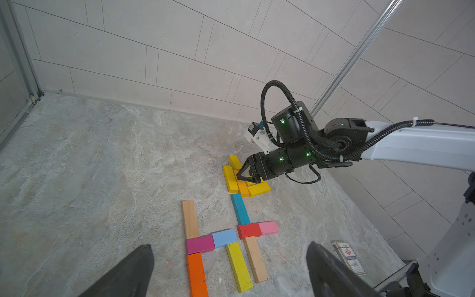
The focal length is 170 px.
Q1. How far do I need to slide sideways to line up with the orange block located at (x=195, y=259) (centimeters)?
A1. The left/right gap between the gripper fingers and the orange block located at (x=195, y=259) measures 6.9 cm left.

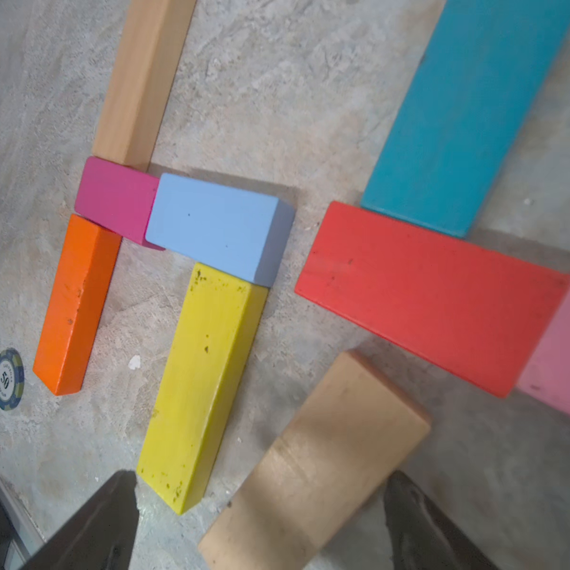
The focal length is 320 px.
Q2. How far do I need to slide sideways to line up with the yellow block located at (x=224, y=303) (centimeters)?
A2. The left/right gap between the gripper fingers and the yellow block located at (x=224, y=303) measures 1.3 cm left.

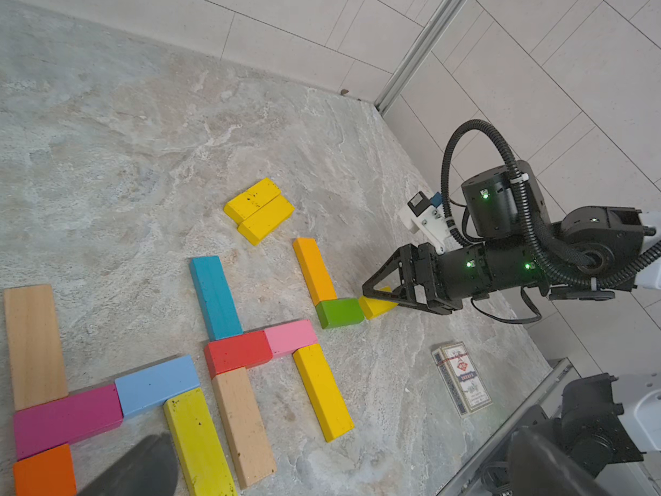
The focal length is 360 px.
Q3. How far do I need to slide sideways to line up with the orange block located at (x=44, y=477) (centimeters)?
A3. The left/right gap between the gripper fingers and the orange block located at (x=44, y=477) measures 19.1 cm left.

